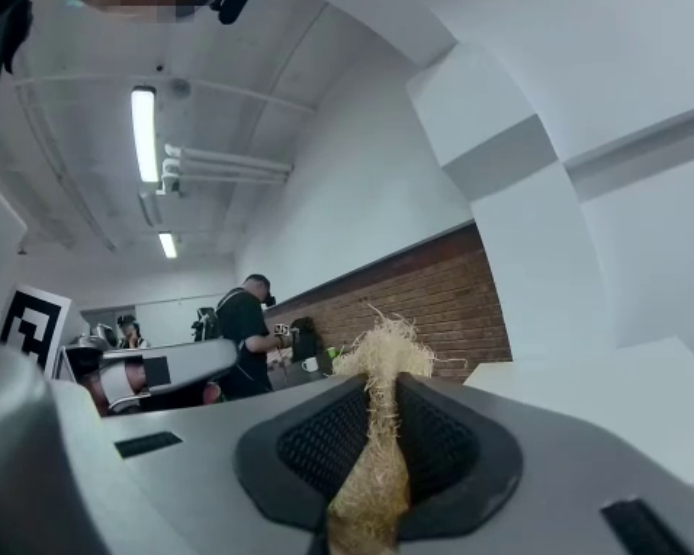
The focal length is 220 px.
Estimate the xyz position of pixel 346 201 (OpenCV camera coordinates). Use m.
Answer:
(-0.015, -0.558, 1.562)

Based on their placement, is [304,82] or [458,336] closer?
[458,336]

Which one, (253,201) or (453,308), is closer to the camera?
(453,308)

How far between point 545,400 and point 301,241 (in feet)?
7.09

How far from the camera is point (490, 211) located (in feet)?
2.43

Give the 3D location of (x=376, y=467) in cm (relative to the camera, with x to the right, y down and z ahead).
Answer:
(1.2, 10.4, 9.9)

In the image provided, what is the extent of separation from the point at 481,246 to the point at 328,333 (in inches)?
67.94

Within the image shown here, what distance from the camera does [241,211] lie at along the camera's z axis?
348.5 centimetres

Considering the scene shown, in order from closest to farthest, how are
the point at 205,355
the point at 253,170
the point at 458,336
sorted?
1. the point at 205,355
2. the point at 458,336
3. the point at 253,170

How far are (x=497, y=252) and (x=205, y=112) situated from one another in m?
2.69

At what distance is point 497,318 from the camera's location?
923mm

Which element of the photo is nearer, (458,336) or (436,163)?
(436,163)

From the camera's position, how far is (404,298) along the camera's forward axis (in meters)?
1.41

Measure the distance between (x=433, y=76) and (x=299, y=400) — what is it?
3.809ft

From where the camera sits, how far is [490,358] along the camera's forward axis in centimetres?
96.4

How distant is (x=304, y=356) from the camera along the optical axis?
2417mm

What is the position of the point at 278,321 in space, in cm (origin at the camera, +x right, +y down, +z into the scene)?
(-112.6, 71.8, 355.5)

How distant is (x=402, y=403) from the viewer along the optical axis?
0.320ft

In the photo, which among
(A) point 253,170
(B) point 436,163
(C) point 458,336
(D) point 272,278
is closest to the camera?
(B) point 436,163

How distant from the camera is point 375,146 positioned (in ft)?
4.16

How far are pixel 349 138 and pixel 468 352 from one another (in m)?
1.65

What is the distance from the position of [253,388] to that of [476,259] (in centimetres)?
139.9

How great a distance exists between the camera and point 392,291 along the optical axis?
4.859ft
